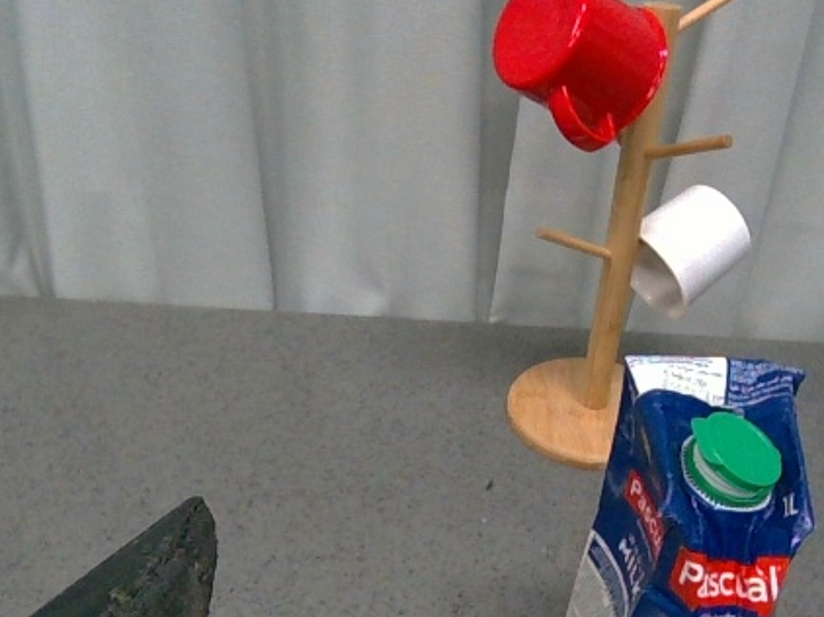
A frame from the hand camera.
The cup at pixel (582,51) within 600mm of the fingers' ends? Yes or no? yes
